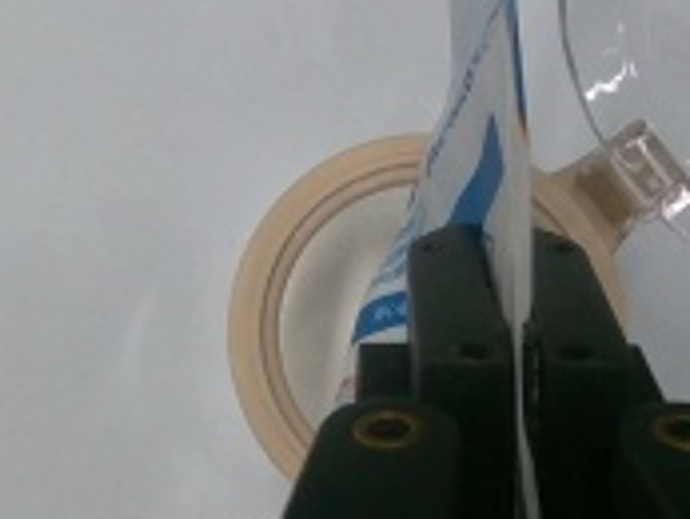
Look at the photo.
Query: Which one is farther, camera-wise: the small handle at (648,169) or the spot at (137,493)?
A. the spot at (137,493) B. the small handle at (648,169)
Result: A
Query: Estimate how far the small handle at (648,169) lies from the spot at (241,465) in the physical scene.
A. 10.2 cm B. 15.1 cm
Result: B
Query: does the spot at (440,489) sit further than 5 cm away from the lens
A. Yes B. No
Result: A
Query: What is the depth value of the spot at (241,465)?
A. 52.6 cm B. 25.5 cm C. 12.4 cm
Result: B
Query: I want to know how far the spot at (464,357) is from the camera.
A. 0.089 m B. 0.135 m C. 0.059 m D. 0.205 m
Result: A
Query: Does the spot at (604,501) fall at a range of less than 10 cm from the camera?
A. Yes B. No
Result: A
